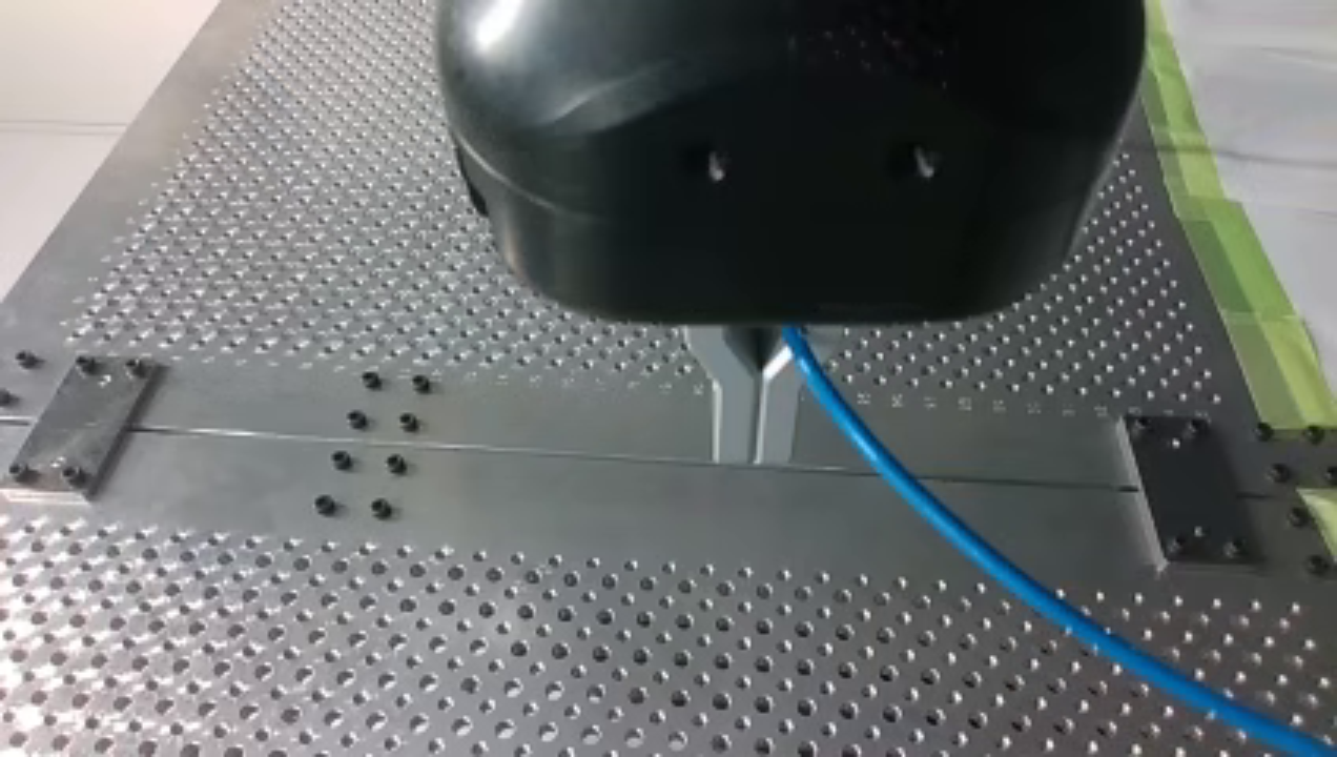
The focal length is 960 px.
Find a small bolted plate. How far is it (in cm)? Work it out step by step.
Position in the image: (61, 462)
Edge pixels: (36, 502), (125, 361)
Size in the image = sqrt((125 - 36)^2 + (502 - 361)^2) = 167 px
True size: about 9.8 cm
Depth = focal length * true size / size in the image = 960 * 9.8 / 167 = 56.3 cm
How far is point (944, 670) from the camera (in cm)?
46.7
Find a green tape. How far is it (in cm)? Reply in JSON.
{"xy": [1266, 326], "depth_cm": 61.8}
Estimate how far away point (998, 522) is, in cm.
52.2
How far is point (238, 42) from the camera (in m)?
0.816
